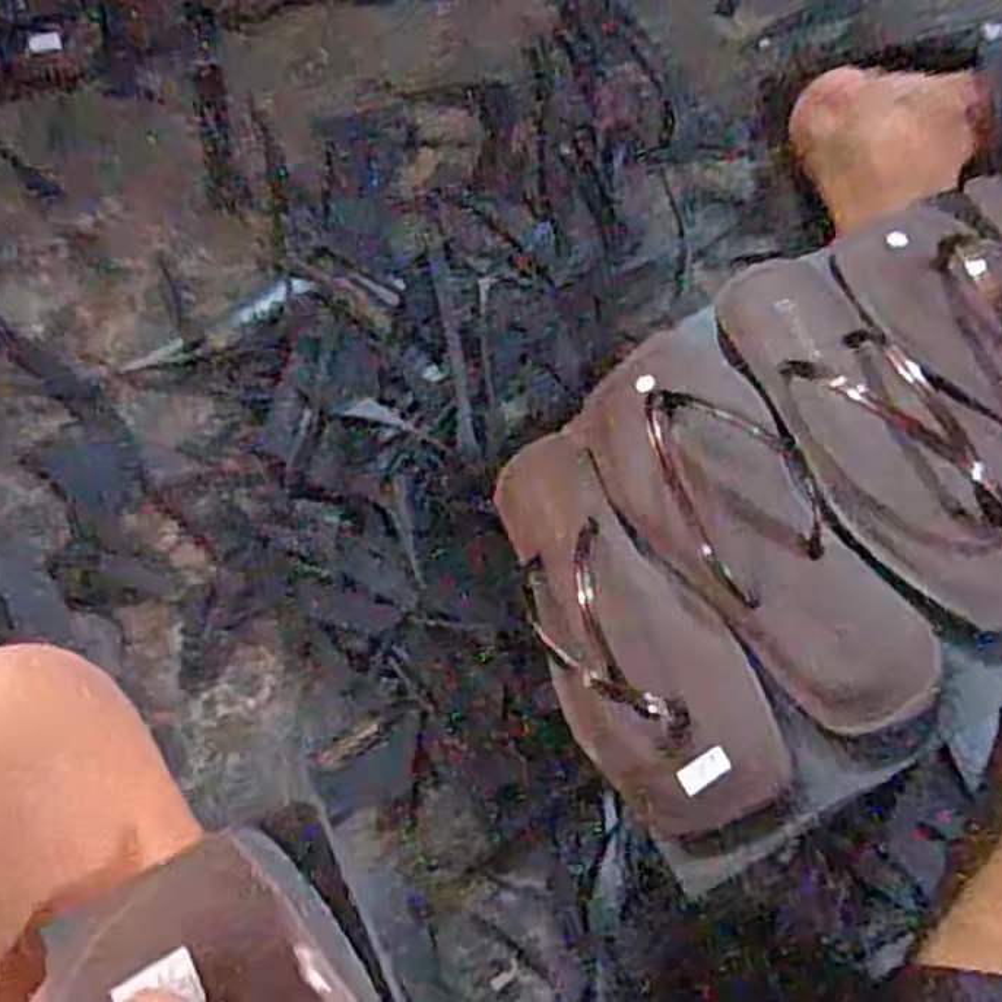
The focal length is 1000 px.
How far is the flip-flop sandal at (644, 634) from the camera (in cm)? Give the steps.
Opposite edges: (532, 444), (725, 826)
Real size ≈ 22.7 cm
Apparent size = √((725 − 532)² + (826 − 444)²) = 428 px
Depth = focal length × real size ÷ apparent size = 1000 × 22.7 ÷ 428 = 53.0 cm
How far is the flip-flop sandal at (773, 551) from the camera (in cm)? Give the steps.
Opposite edges: (622, 362), (890, 728)
Real size ≈ 23.7 cm
Apparent size = √((890 − 622)² + (728 − 362)²) = 454 px
Depth = focal length × real size ÷ apparent size = 1000 × 23.7 ÷ 454 = 52.2 cm
